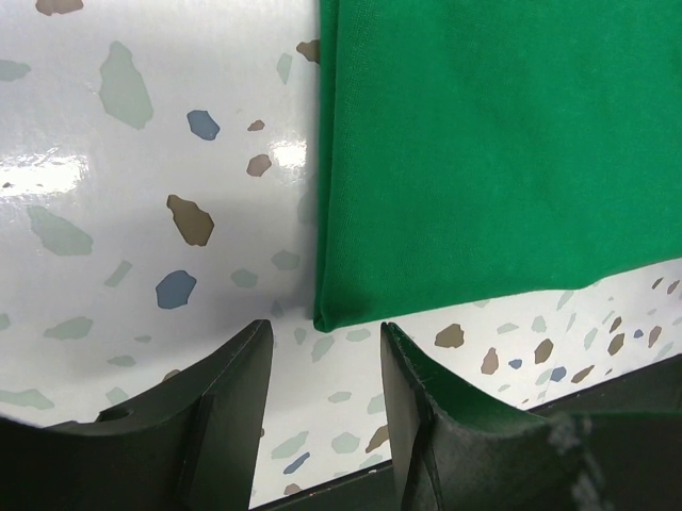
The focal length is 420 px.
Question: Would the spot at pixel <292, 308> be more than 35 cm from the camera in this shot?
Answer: no

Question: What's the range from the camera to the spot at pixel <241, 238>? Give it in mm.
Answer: about 144 mm

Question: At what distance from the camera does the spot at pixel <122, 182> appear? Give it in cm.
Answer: about 12.1 cm

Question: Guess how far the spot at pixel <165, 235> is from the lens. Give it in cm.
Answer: about 13.3 cm

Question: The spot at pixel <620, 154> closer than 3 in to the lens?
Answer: no

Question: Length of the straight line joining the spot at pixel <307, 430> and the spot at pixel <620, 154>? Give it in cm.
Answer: about 19.6 cm

